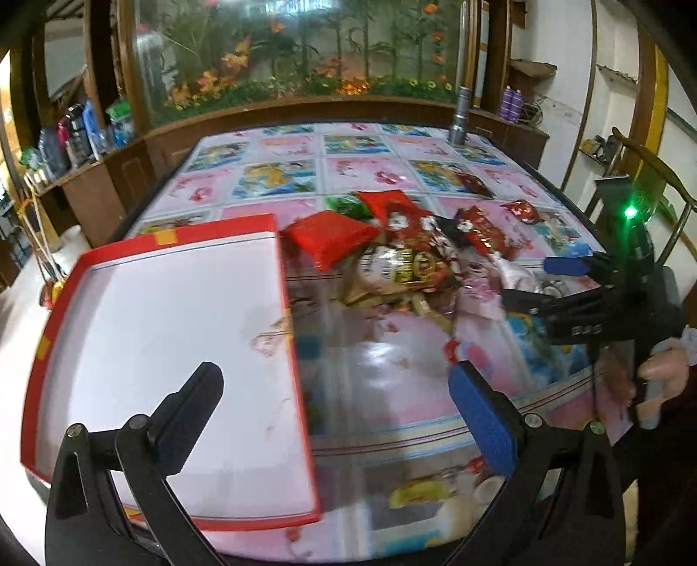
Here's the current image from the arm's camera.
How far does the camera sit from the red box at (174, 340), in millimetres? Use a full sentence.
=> In camera coordinates, the red box at (174, 340) has a depth of 188 mm.
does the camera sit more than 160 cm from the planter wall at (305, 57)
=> No.
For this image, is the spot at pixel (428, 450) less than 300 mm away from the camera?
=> Yes.
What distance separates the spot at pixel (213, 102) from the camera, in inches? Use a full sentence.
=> Along the camera's viewing axis, the spot at pixel (213, 102) is 40.0 in out.
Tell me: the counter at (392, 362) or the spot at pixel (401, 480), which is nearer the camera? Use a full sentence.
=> Of the two, the counter at (392, 362) and the spot at pixel (401, 480), the one nearest the camera is the spot at pixel (401, 480).
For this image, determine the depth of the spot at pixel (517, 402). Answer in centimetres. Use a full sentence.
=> Looking through the camera, the spot at pixel (517, 402) is about 15.4 cm away.
